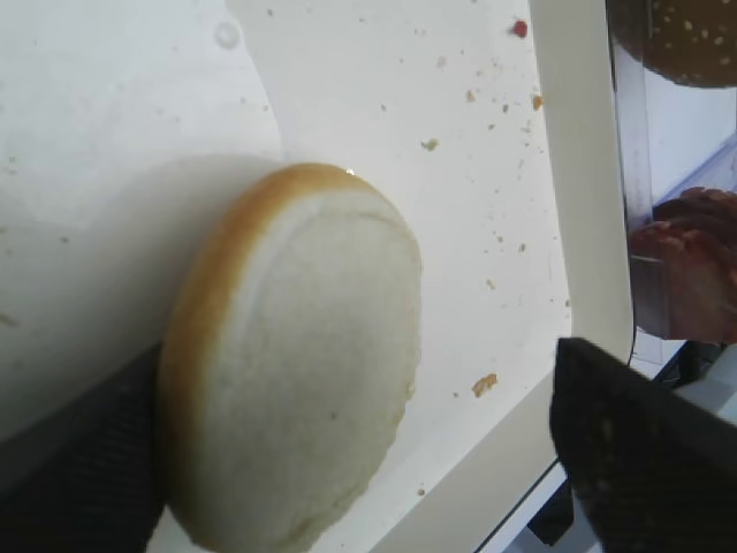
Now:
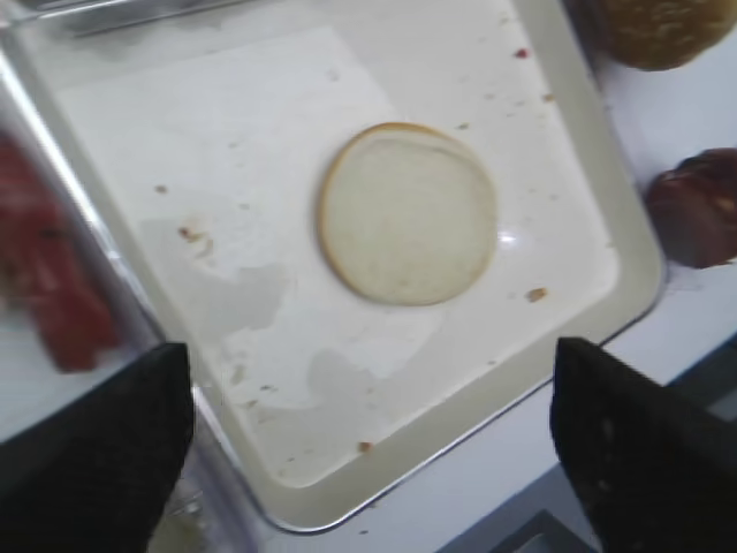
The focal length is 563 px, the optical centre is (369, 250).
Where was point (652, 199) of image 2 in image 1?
[635, 254]
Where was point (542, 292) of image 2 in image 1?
[491, 380]
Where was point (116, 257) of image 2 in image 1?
out of view
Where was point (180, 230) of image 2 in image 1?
out of view
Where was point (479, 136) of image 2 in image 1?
[446, 159]
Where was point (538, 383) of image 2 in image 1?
[491, 528]
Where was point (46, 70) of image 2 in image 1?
out of view
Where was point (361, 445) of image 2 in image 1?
out of view
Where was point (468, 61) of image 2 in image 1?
[444, 30]
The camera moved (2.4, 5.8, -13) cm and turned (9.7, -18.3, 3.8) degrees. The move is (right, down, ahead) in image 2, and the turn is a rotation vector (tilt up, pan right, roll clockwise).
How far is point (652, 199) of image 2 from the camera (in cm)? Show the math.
In image 1: (635, 254)
Lens distortion: small
Without the rotation = (635, 254) rotated by (-9.7, 18.3, -3.8) degrees = (915, 335)
Parallax in x = 915 - 652 = 263 px
Pixels from centre = 915 - 369 = 546 px
Depth = (focal length * move right - pixels from centre * move ahead) / parallax = (563 * 2.4 - 546 * (-13)) / 263 = (1351.2 - (-7098)) / 263 = 8449.2 / 263 = 32.1 cm
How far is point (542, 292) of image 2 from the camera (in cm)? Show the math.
In image 1: (491, 380)
Lens distortion: small
Without the rotation = (491, 380) rotated by (-9.7, 18.3, -3.8) degrees = (731, 496)
Parallax in y = 496 - 292 = 204 px
Pixels from centre = 496 - 250 = 246 px
Depth = (focal length * move down - pixels from centre * move ahead) / parallax = (563 * 5.8 - 246 * (-13)) / 204 = (3265.4 - (-3198)) / 204 = 6463.4 / 204 = 31.7 cm
